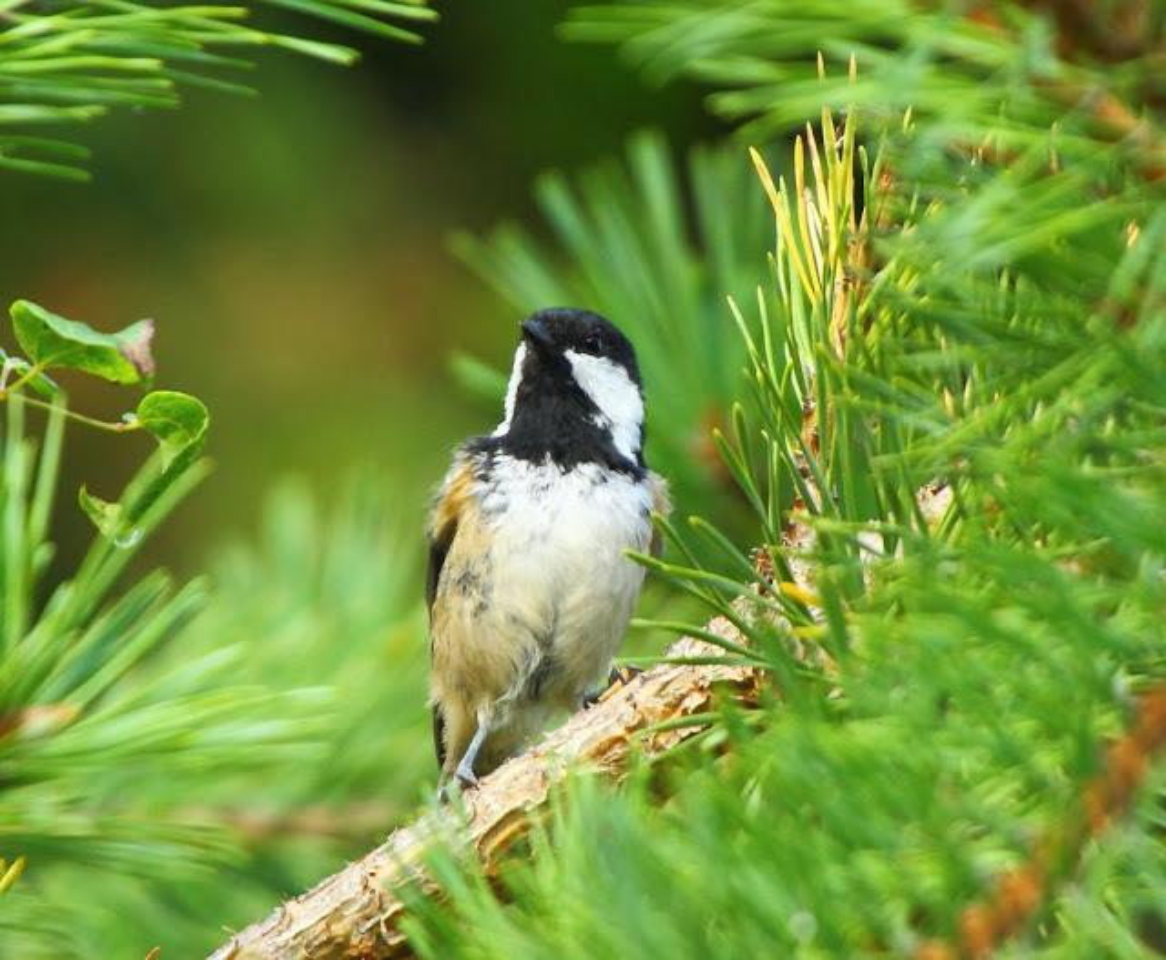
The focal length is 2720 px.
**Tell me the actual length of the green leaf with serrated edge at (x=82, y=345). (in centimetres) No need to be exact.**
3

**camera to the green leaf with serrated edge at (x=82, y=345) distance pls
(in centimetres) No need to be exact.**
51

